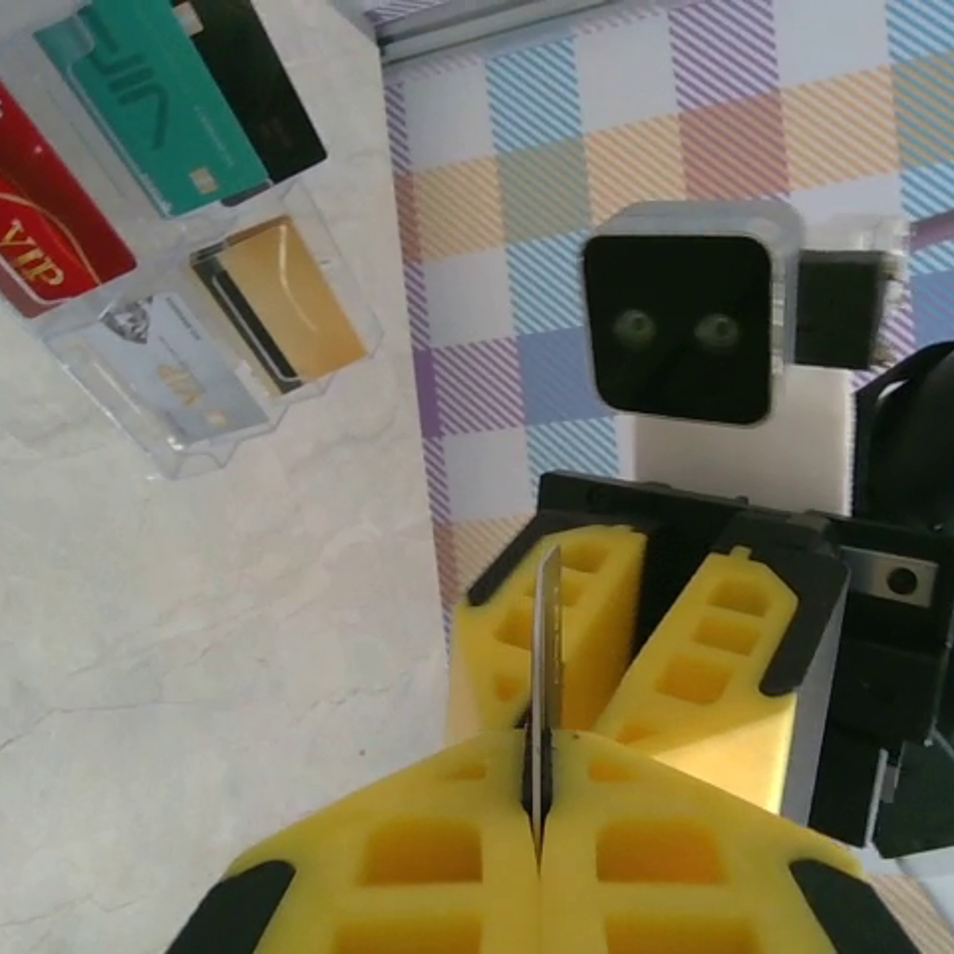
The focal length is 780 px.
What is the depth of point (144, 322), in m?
0.363
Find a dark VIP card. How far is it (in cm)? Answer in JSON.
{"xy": [229, 34], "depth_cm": 32.4}
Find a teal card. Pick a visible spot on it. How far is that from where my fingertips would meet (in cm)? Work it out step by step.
Where the fingertips would meet: at (539, 775), depth ≈ 9.3 cm
Teal card: at (128, 54), depth ≈ 31.1 cm
Ahead = object depth − fingertip depth = 31.1 − 9.3 = 21.8 cm
Right of the fingertips ≈ -16.4 cm
Down from the fingertips ≈ -20.6 cm
Distance = √(ahead² + right² + down²) = √(21.8² + (-16.4)² + (-20.6)²) = 34.2 cm
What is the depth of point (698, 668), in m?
0.124
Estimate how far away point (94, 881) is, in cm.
34.7
